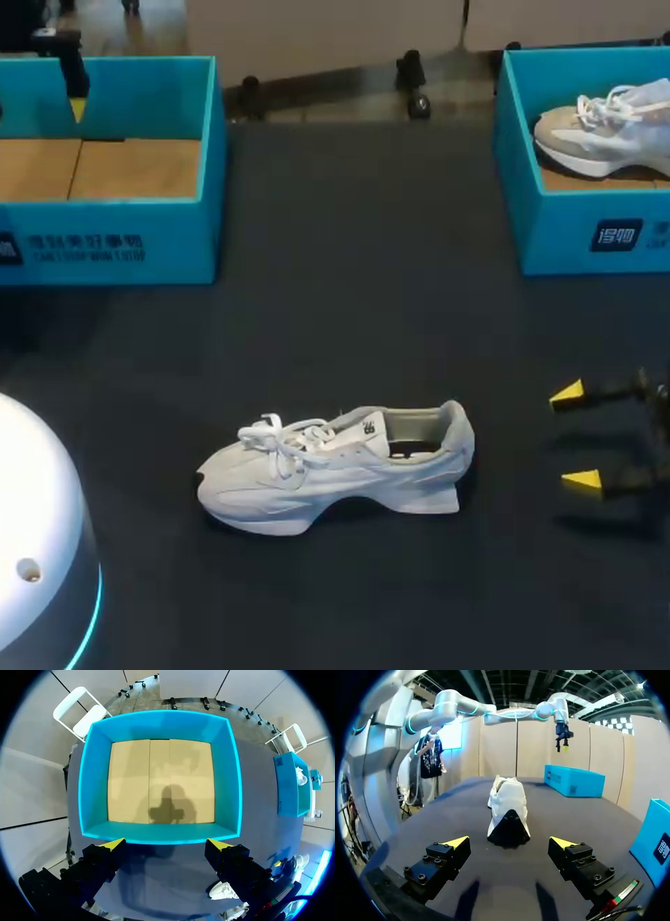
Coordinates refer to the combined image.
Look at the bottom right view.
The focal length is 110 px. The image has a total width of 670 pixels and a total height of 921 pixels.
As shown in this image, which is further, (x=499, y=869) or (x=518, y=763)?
(x=518, y=763)

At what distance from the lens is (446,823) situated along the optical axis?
0.882 feet

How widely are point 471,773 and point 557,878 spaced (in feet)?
7.03

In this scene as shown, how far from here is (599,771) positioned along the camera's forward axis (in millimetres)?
1540

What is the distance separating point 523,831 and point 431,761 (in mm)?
1685

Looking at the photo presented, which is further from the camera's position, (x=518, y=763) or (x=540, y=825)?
(x=518, y=763)

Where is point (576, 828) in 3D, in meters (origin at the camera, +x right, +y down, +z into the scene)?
(0.187, 0.082, 0.258)

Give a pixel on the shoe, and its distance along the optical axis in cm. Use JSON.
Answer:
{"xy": [506, 800], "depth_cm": 18.8}

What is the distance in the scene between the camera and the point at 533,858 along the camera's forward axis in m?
0.17

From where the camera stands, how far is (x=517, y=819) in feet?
0.61

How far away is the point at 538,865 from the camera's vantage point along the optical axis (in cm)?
15.9

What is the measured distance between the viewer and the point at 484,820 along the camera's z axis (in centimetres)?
29.6

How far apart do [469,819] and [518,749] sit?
1633 millimetres

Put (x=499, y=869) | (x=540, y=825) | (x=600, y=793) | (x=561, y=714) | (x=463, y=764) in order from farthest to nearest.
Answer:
(x=463, y=764) → (x=600, y=793) → (x=561, y=714) → (x=540, y=825) → (x=499, y=869)

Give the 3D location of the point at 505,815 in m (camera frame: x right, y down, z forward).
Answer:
(-0.007, 0.029, 0.186)

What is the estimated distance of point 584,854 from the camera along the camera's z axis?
0.198 ft

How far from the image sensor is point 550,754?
5.830 ft

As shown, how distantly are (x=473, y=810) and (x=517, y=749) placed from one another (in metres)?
1.57
